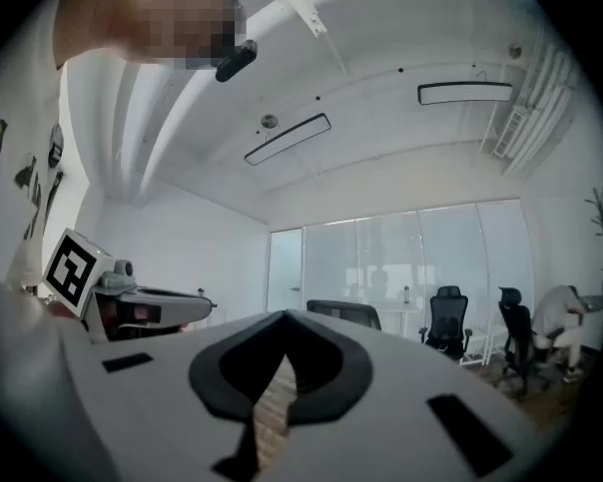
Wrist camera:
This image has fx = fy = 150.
Q1. am i right that the surface at (177, 282) is further from camera than the surface at (258, 273)
(Y/N)
A1. N

Q2. How far off is the surface at (264, 247) from whoever took this picture?
A2. Estimated at 360cm.

Q3. Is the surface at (392, 166) farther from the camera than the surface at (278, 289)? (Y/N)
A3. N

